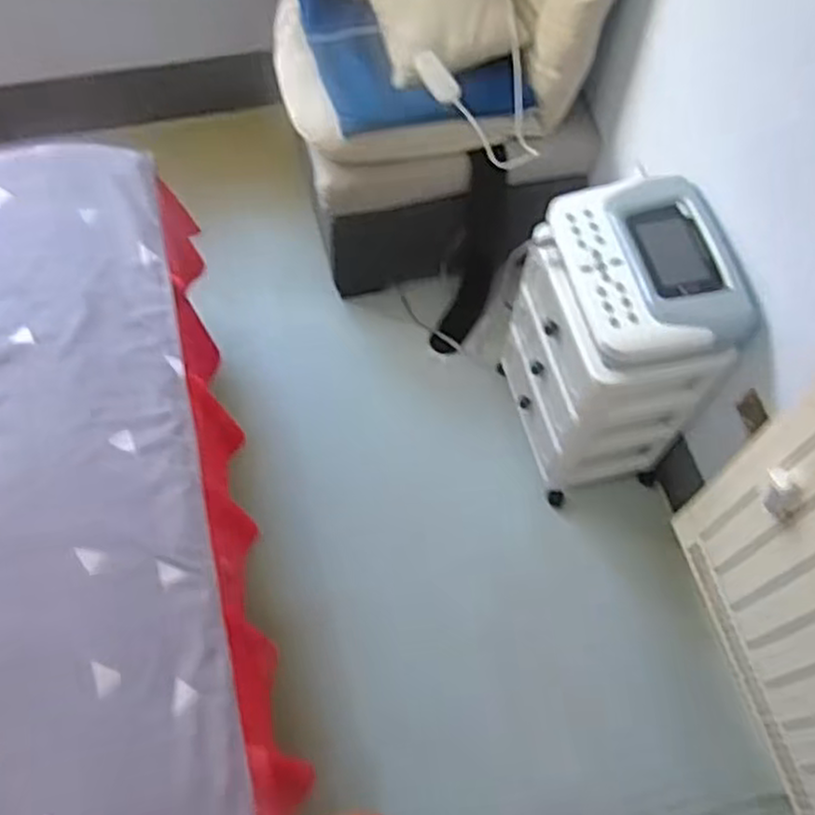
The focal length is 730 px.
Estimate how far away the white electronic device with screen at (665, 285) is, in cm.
120.8
